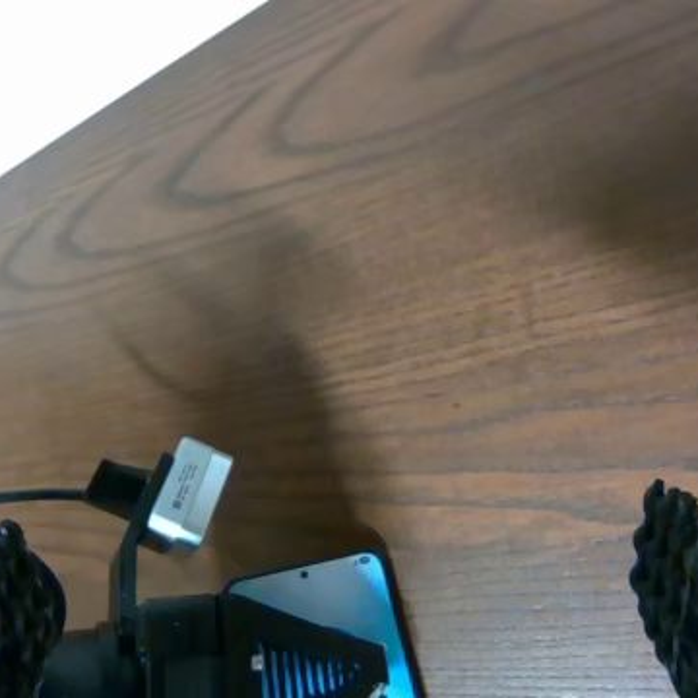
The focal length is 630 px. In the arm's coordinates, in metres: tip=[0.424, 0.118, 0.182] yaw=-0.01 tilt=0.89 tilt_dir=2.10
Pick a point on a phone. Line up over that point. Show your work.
Phone: at (338, 592)
Going straight down, the gripper lands at: (579, 557)
Offset right in the picture: about -0.101 m
Offset up in the picture: about -0.016 m
Picture right, in the arm's axes = (cos(yaw), sin(yaw)) = (cos(-0.01), sin(-0.01)) = (1.000, -0.010)
Picture up, in the arm's axes = (-sin(yaw), cos(yaw)) = (0.010, 1.000)
Move = offset right * picture right + offset up * picture up = -0.101 * (1.000, -0.010) + (-0.016) * (0.010, 1.000) = (-0.101, -0.015) m
Goal = tip + move = (0.424, 0.118) + (-0.101, -0.015) = (0.323, 0.103) m
Distance to move = sqrt((-0.101)^2 + (-0.015)^2) = 0.102 m
Lined up before the move (within 0.02 m)? 0.102 >= 0.02, so no
